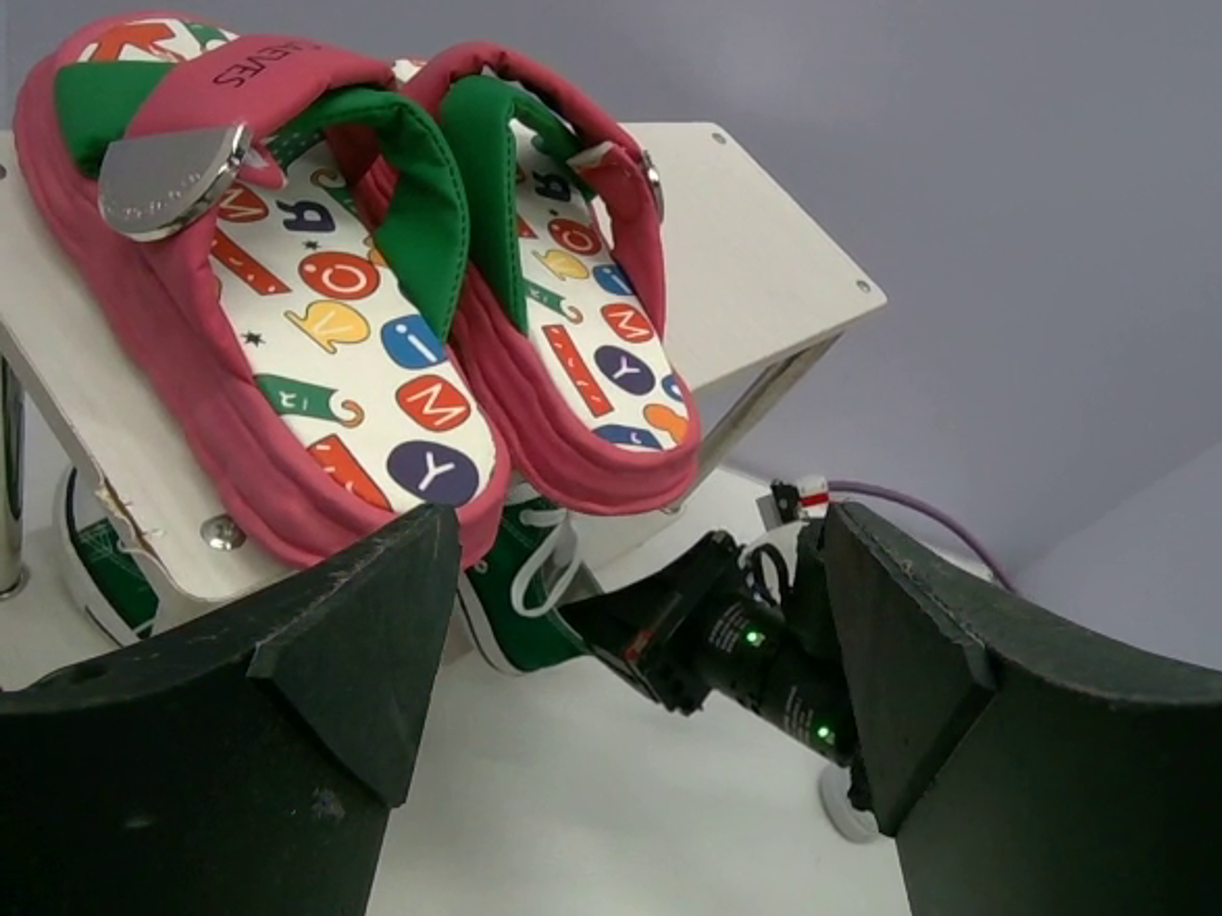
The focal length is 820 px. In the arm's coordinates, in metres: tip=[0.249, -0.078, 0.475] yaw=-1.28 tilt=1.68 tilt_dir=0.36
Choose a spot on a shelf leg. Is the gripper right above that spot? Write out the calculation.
Shelf leg: pixel (7, 494)
Where the gripper would land: (489, 694)
Gap right in the picture: about -0.180 m
Gap up in the picture: about 0.157 m
Picture right, in the arm's axes = (cos(yaw), sin(yaw)) = (cos(-1.28), sin(-1.28)) = (0.287, -0.958)
Picture up, in the arm's axes = (-sin(yaw), cos(yaw)) = (0.958, 0.287)
Move = gap right * picture right + gap up * picture up = -0.180 * (0.287, -0.958) + 0.157 * (0.958, 0.287) = (0.099, 0.217) m
New position = tip + move = (0.249, -0.078) + (0.099, 0.217) = (0.348, 0.139) m
Length of the move = sqrt(0.099^2 + 0.217^2) = 0.239 m
Lined up (within 0.02 m)? 0.239 >= 0.02, so no
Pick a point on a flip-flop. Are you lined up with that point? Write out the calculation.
Flip-flop: pixel (284, 332)
Where the gripper would land: (489, 694)
Gap right in the picture: about -0.079 m
Gap up in the picture: about 0.095 m
Picture right, in the arm's axes = (cos(yaw), sin(yaw)) = (cos(-1.28), sin(-1.28)) = (0.287, -0.958)
Picture up, in the arm's axes = (-sin(yaw), cos(yaw)) = (0.958, 0.287)
Move = gap right * picture right + gap up * picture up = -0.079 * (0.287, -0.958) + 0.095 * (0.958, 0.287) = (0.068, 0.103) m
New position = tip + move = (0.249, -0.078) + (0.068, 0.103) = (0.317, 0.025) m
Length of the move = sqrt(0.068^2 + 0.103^2) = 0.123 m
Lined up (within 0.02 m)? 0.123 >= 0.02, so no
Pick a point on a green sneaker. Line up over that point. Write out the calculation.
Green sneaker: pixel (511, 592)
Where the gripper would land: (489, 694)
Gap right in the picture: about 0.065 m
Gap up in the picture: about 0.184 m
Picture right, in the arm's axes = (cos(yaw), sin(yaw)) = (cos(-1.28), sin(-1.28)) = (0.287, -0.958)
Picture up, in the arm's axes = (-sin(yaw), cos(yaw)) = (0.958, 0.287)
Move = gap right * picture right + gap up * picture up = 0.065 * (0.287, -0.958) + 0.184 * (0.958, 0.287) = (0.195, -0.009) m
New position = tip + move = (0.249, -0.078) + (0.195, -0.009) = (0.444, -0.087) m
Length of the move = sqrt(0.195^2 + (-0.009)^2) = 0.195 m
Already lined up (within 0.02 m)? 0.195 >= 0.02, so no
